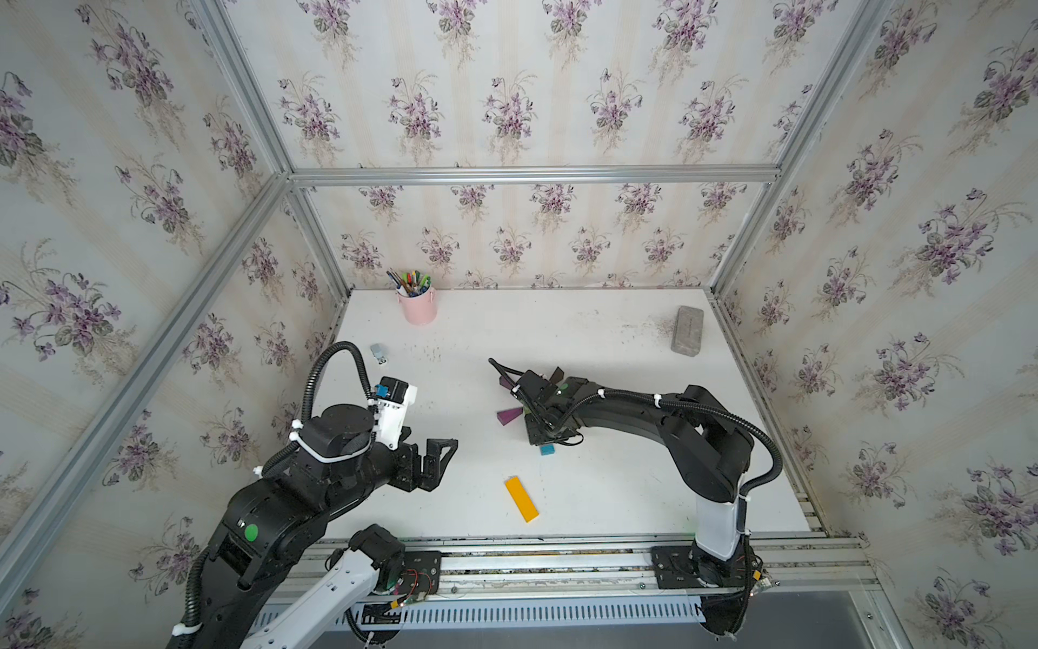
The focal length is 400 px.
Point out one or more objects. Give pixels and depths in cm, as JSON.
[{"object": "yellow rectangular block", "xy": [526, 509], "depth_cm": 82.0}, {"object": "grey board eraser", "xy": [688, 325], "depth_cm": 110.4}, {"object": "aluminium base rail", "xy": [587, 585], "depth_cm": 73.4}, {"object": "pink pen holder cup", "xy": [418, 315], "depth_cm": 112.9}]
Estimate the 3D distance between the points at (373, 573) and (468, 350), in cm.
57.3
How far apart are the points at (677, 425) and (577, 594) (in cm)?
44.6
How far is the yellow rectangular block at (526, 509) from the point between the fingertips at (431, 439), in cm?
31.6
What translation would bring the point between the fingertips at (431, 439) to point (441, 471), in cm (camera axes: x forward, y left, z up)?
-6.7, -3.0, -2.6
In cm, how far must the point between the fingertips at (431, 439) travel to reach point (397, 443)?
10.8
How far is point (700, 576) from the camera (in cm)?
72.2
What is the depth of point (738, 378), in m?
1.038
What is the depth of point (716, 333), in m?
1.127
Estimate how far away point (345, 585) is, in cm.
58.2
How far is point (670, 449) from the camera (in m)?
0.504
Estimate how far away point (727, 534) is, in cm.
59.1
